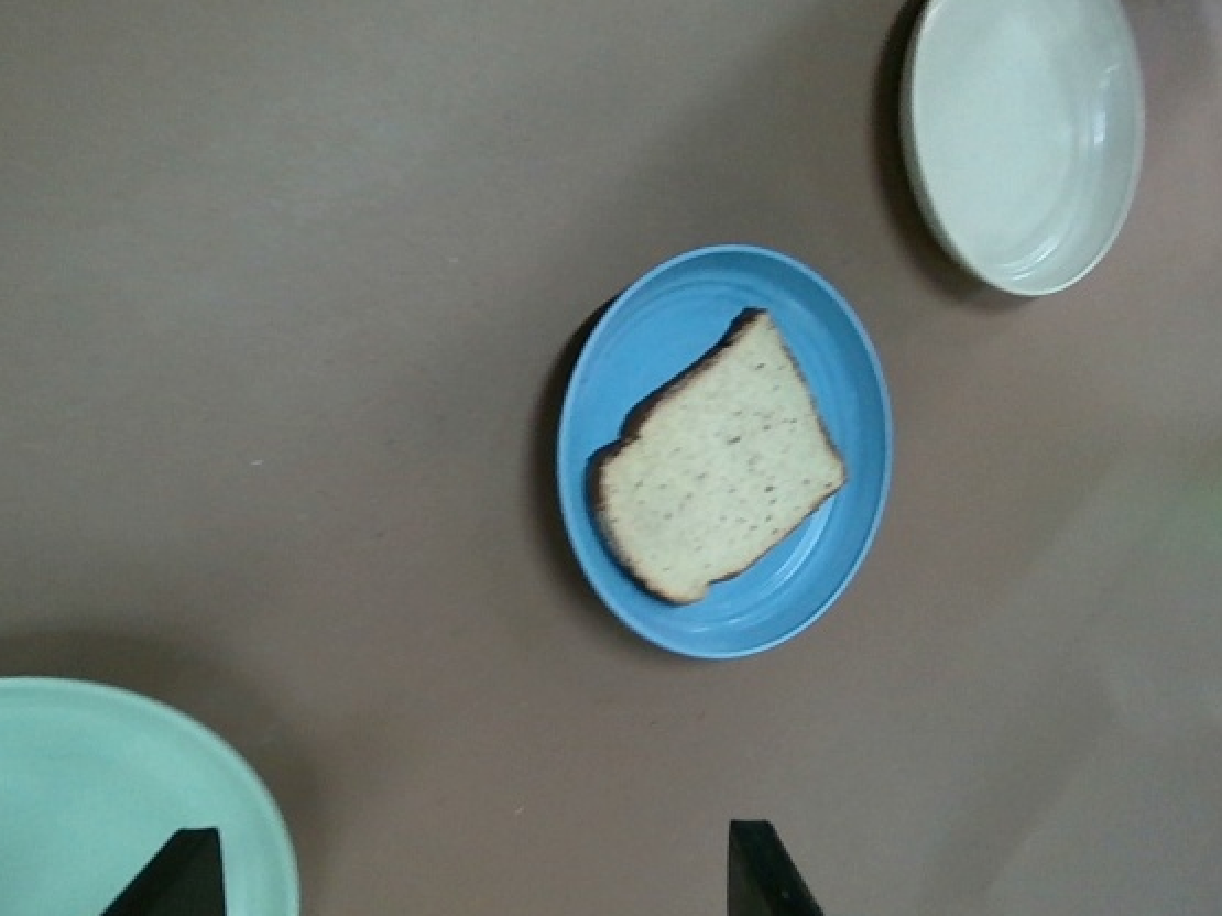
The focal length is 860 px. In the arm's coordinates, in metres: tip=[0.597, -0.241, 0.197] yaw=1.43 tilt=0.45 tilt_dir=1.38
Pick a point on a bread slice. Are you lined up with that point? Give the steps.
Bread slice: pixel (721, 465)
Spot straight below the gripper: (287, 624)
Offset right in the image ≈ 0.206 m
Offset up in the image ≈ 0.059 m
Image right, in the arm's axes = (cos(yaw), sin(yaw)) = (cos(1.43), sin(1.43)) = (0.140, 0.990)
Image up, in the arm's axes = (-sin(yaw), cos(yaw)) = (-0.990, 0.140)
Move = offset right * image right + offset up * image up = 0.206 * (0.140, 0.990) + 0.059 * (-0.990, 0.140) = (-0.030, 0.212) m
Goal = tip + move = (0.597, -0.241) + (-0.030, 0.212) = (0.567, -0.029) m
Length of the move = sqrt((-0.030)^2 + 0.212^2) = 0.214 m
Lined up (within 0.02 m)? 0.214 >= 0.02, so no
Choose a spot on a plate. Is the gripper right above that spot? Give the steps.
Plate: pixel (672, 313)
Spot straight below the gripper: (287, 624)
Offset right in the image ≈ 0.186 m
Offset up in the image ≈ 0.132 m
Image right, in the arm's axes = (cos(yaw), sin(yaw)) = (cos(1.43), sin(1.43)) = (0.140, 0.990)
Image up, in the arm's axes = (-sin(yaw), cos(yaw)) = (-0.990, 0.140)
Move = offset right * image right + offset up * image up = 0.186 * (0.140, 0.990) + 0.132 * (-0.990, 0.140) = (-0.105, 0.203) m
Goal = tip + move = (0.597, -0.241) + (-0.105, 0.203) = (0.492, -0.038) m
Length of the move = sqrt((-0.105)^2 + 0.203^2) = 0.229 m
Lined up (within 0.02 m)? 0.229 >= 0.02, so no
